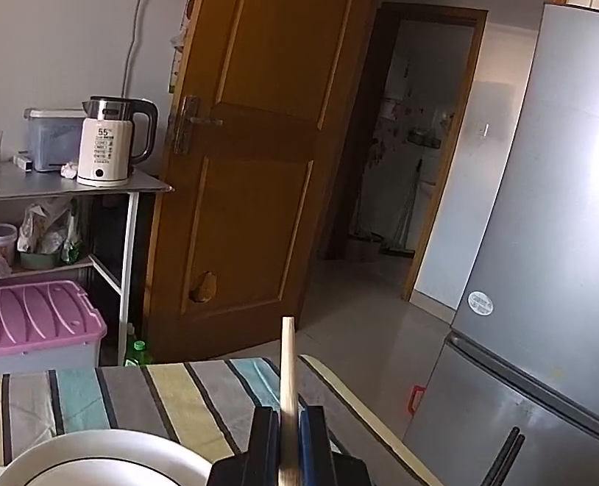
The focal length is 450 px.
<question>Would you say the point at (39, 184) lies more than 2.2m from where the camera is? (Y/N)</question>
<answer>N</answer>
<question>Not the pixel distance, the real one: how far is the point at (423, 58) from the point at (144, 5)?</question>
<answer>2.43m</answer>
<question>Give me the difference in range between the point at (378, 377) and the point at (549, 454), the first being farther.</question>
<answer>1.19m</answer>
<question>From where the camera is, is the point at (303, 118) the more distant one compared to the point at (423, 58)? (Y/N)</question>
<answer>N</answer>
<question>What depth does the camera see the point at (82, 303) at?</question>
<answer>1.31m</answer>
<question>camera to the point at (144, 5) distance pls</question>
<answer>1.42m</answer>
<question>If you stretched a string from the point at (378, 377) straight to the point at (549, 454), how long would it be?</question>
<answer>1.21m</answer>
<question>Roughly how far is the point at (82, 303) from the point at (39, 184) in the actual scene?</question>
<answer>0.43m</answer>
